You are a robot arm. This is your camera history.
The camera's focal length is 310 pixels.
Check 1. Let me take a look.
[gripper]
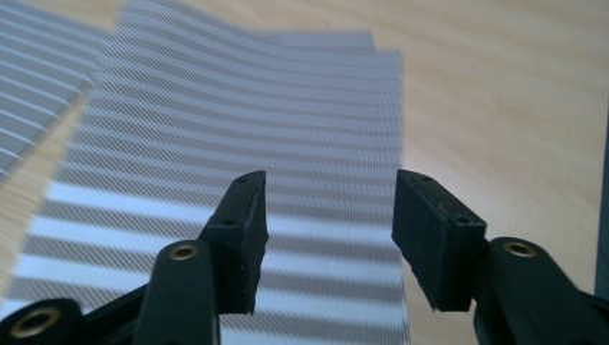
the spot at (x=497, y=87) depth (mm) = 267
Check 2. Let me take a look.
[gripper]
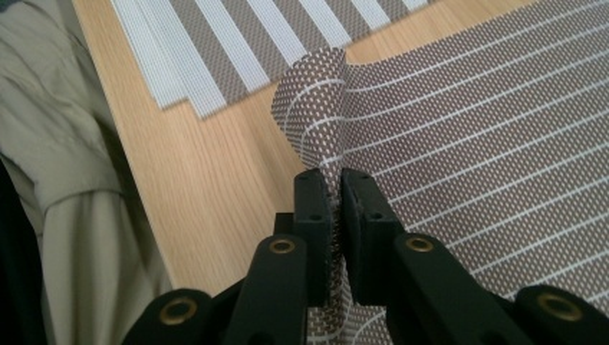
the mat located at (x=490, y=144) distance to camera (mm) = 137
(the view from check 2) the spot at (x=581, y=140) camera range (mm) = 139
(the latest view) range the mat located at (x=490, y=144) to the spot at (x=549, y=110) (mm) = 37
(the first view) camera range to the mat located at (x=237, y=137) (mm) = 235
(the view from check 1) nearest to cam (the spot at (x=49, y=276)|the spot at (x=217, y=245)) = spot at (x=217, y=245)
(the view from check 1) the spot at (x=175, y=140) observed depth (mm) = 234
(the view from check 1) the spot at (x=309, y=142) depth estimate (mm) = 235
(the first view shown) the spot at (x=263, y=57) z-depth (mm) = 268
